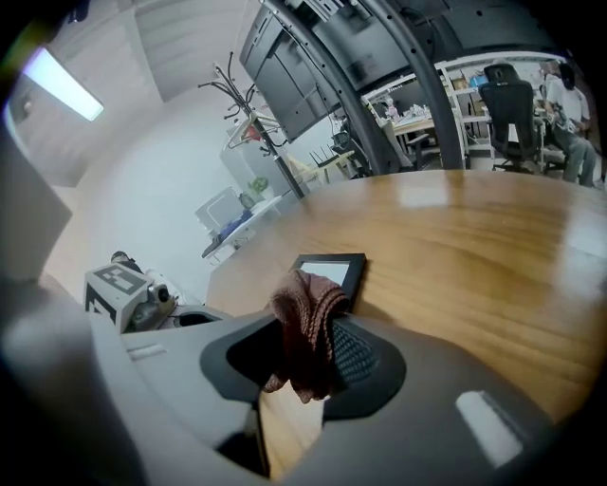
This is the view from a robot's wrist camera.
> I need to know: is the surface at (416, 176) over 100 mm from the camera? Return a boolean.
true
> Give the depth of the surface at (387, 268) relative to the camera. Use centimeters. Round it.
The camera is 15 cm from the surface at (387, 268).
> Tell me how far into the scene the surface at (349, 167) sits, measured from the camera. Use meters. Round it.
Its depth is about 2.56 m.
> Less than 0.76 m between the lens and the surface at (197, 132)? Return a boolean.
false
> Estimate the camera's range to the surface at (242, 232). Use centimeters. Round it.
Roughly 81 cm.
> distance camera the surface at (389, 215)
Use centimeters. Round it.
Somewhere near 22 cm.
